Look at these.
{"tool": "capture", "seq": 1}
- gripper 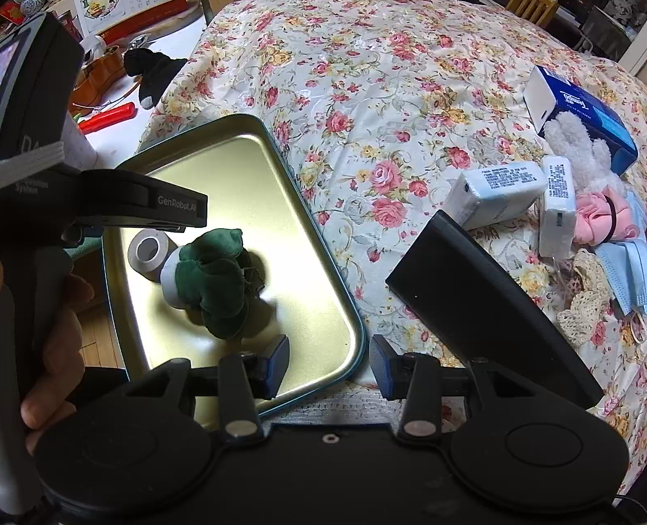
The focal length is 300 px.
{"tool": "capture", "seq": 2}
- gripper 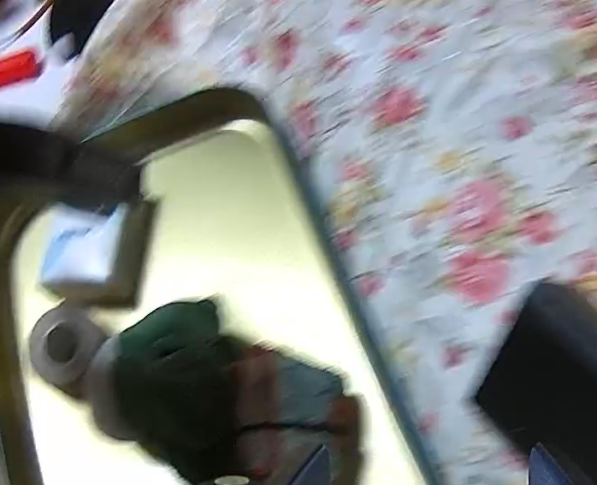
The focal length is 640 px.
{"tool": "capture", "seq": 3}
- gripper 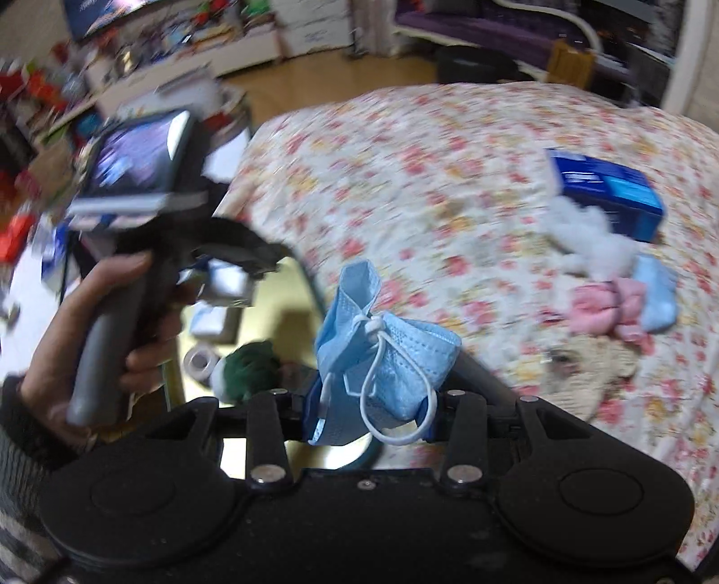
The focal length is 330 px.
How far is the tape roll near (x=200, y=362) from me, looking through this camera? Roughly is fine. 336 mm
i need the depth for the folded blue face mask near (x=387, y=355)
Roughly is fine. 117 mm
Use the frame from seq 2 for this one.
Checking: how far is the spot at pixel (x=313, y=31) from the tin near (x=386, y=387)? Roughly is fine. 207 mm
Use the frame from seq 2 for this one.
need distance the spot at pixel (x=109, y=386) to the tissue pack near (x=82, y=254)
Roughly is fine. 97 mm
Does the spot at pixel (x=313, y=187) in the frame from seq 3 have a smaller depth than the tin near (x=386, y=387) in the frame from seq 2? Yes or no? no
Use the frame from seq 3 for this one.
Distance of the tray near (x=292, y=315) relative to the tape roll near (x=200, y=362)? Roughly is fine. 121 mm
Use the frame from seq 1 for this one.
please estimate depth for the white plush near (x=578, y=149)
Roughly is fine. 191 mm
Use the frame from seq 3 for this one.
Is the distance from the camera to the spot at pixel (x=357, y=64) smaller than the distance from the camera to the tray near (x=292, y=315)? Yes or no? no
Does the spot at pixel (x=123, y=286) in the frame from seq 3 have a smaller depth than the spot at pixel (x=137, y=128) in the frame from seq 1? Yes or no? yes
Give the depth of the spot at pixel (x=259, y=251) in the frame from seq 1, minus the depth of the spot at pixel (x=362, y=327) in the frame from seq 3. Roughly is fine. 153 mm
